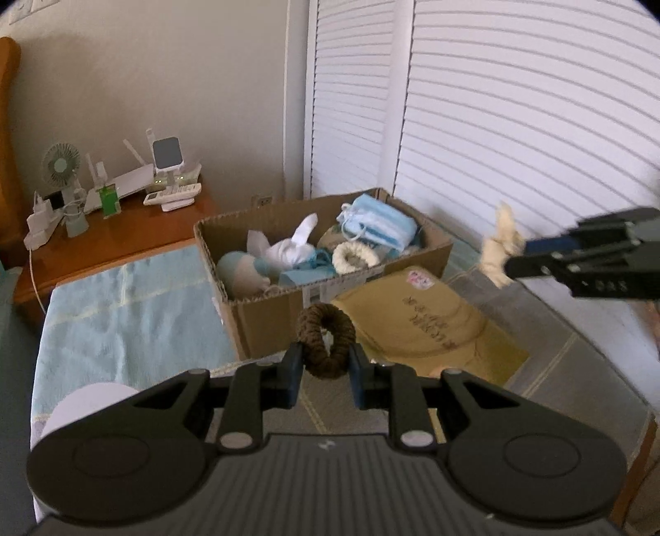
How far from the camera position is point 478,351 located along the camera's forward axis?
0.19 meters

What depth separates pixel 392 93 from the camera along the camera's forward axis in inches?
18.30

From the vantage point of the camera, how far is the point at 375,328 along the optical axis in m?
0.20

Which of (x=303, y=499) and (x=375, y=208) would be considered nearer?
(x=303, y=499)

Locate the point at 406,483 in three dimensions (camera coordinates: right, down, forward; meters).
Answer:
(0.015, 0.038, 0.046)

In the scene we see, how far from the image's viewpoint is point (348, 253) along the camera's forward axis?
0.29 metres

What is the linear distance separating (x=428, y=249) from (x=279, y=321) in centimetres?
14.9

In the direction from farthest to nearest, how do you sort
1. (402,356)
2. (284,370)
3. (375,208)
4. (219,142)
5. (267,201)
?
(267,201) > (219,142) > (375,208) > (402,356) > (284,370)

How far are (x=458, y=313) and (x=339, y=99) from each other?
661mm

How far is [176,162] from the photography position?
0.58 meters

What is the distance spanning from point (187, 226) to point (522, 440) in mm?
590

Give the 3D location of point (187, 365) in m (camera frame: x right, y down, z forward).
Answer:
(-0.120, 0.076, 0.239)

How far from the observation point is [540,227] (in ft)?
1.03

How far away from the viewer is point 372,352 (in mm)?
199

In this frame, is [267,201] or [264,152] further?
[267,201]

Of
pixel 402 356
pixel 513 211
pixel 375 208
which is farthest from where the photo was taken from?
pixel 513 211

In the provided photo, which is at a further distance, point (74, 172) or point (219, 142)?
point (219, 142)

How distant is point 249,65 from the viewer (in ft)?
2.32

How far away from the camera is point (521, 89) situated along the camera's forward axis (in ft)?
0.88

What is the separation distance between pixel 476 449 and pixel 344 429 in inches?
6.69

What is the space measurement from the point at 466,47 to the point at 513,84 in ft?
0.31

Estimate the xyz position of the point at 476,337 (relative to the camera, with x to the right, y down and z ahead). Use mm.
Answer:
(107, 43, 198)

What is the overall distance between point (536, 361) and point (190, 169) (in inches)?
32.10
